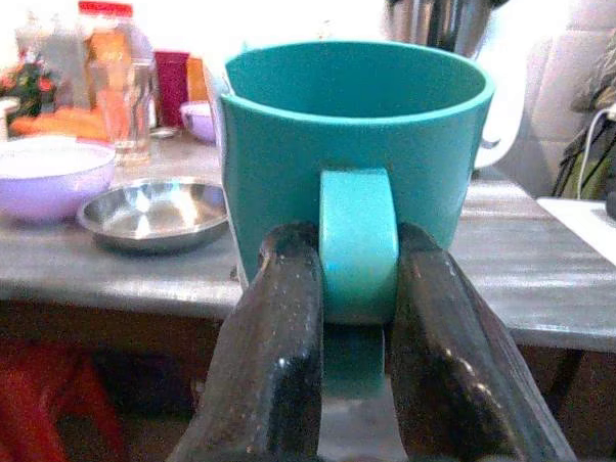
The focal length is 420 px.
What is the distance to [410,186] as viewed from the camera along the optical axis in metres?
0.092

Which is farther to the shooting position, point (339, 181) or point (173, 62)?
point (173, 62)

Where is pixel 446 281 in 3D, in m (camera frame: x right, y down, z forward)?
(0.023, 0.008, 0.069)

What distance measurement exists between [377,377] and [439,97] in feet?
0.300

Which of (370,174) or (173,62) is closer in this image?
(370,174)

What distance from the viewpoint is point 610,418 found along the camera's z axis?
0.362 m

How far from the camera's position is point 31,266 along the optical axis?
37.3cm

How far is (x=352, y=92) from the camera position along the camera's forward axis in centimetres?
15.0

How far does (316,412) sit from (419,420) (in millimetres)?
17

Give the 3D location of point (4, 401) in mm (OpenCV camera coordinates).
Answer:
(-427, 240, 590)

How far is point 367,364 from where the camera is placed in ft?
0.292

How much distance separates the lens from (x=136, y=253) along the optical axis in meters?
0.394

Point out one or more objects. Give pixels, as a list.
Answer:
- mug [352, 119]

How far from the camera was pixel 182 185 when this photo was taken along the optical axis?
489 mm

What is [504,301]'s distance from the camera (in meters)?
0.345

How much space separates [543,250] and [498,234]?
5.0 centimetres

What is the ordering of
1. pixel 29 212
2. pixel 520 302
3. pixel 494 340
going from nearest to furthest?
pixel 494 340, pixel 520 302, pixel 29 212

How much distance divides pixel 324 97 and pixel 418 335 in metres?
0.109
